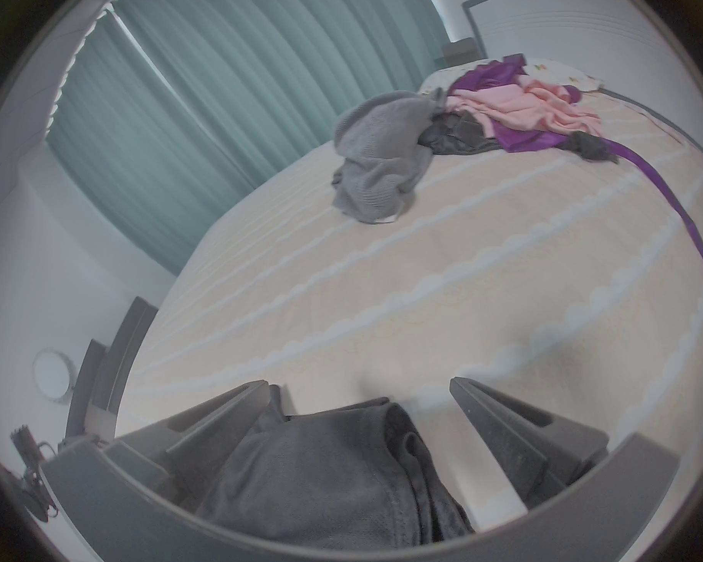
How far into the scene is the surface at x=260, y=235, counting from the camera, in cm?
43.6 centimeters
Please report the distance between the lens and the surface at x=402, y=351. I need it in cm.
13.4 centimeters
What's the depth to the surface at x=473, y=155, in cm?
23.8 centimeters
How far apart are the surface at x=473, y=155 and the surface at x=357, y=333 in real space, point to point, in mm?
300 millimeters
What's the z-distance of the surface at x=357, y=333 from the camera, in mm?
160 millimeters
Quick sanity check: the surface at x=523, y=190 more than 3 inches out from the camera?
yes
